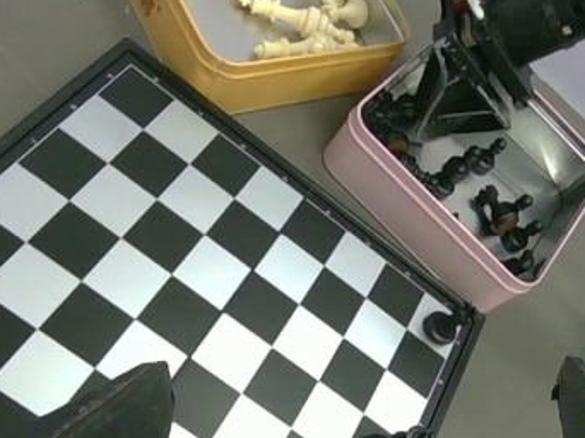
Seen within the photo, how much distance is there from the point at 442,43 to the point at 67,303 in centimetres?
28.2

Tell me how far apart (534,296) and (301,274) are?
22.1cm

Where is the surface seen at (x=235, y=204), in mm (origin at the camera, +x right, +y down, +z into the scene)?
(-36, -8, 441)

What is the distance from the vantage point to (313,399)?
0.395m

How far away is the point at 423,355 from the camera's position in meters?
0.441

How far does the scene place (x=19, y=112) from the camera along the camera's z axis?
43.7 cm

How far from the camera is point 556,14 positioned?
43.7 cm

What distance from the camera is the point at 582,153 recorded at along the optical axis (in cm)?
58.6

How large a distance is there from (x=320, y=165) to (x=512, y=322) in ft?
0.638

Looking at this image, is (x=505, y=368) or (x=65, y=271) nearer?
(x=65, y=271)

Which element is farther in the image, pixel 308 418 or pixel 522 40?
pixel 522 40

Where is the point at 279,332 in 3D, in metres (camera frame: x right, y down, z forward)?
(-0.008, 0.070, 0.408)

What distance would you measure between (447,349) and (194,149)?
217 mm

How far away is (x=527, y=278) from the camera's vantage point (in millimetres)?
481

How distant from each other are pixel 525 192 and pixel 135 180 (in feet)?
1.121

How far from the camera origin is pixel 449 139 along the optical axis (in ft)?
1.885

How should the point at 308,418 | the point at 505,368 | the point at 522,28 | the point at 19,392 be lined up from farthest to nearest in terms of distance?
the point at 505,368, the point at 522,28, the point at 308,418, the point at 19,392

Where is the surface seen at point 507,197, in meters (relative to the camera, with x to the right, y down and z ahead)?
(0.186, -0.019, 0.570)

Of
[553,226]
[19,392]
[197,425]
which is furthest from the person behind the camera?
[553,226]

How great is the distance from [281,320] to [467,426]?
159mm

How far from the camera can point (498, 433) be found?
1.505ft

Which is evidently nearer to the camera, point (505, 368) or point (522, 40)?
point (522, 40)

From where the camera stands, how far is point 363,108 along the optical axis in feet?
1.603
